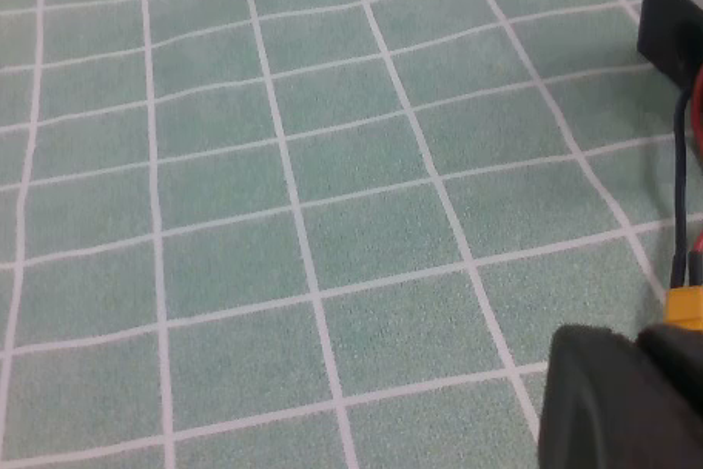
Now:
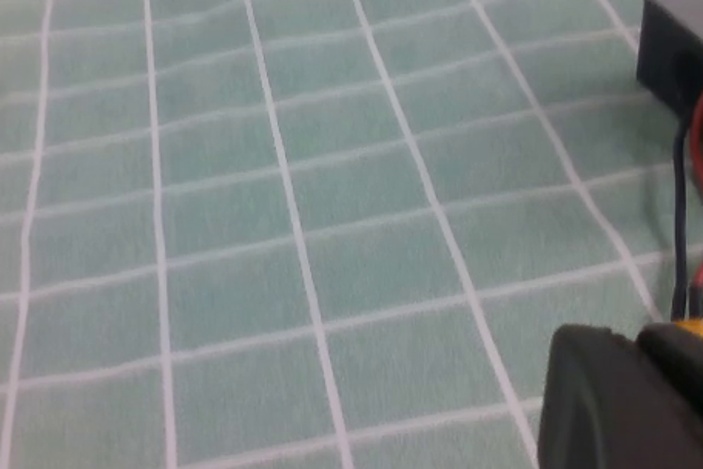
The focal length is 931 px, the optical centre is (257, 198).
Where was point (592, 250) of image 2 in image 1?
[592, 220]
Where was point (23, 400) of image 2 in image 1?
[19, 367]
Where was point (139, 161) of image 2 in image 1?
[135, 132]
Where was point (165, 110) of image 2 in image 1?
[162, 82]
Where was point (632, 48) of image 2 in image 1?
[633, 20]
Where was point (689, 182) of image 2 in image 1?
[690, 152]
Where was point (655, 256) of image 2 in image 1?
[655, 225]
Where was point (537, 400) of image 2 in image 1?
[534, 366]
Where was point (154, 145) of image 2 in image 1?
[151, 118]
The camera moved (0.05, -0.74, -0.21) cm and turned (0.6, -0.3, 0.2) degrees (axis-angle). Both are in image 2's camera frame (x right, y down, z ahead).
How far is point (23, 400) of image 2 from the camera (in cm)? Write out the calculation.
In image 1: (19, 367)
Lens distortion: small
With the camera's turn undone = (19, 367) rotated by (-0.6, 0.3, -0.2) degrees = (24, 378)
Parallax in y = 378 − 400 = -22 px
Pixels from centre = 378 − 198 = 180 px
Depth = (focal length × move down − pixels from centre × move ahead) / parallax = (931 × (-0.74) − 180 × (-0.21)) / (-22) = (-688.94 − (-37.8)) / (-22) = -651.14 / (-22) = 29.6 cm
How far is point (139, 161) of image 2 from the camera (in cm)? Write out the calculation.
In image 1: (135, 132)
Lens distortion: small
With the camera's turn undone = (135, 132) rotated by (-0.6, 0.3, -0.2) degrees = (140, 142)
Parallax in y = 142 − 161 = -19 px
Pixels from centre = 142 − 198 = -56 px
Depth = (focal length × move down − pixels from centre × move ahead) / parallax = (931 × (-0.74) − (-56) × (-0.21)) / (-19) = (-688.94 − 11.76) / (-19) = -700.7 / (-19) = 36.9 cm
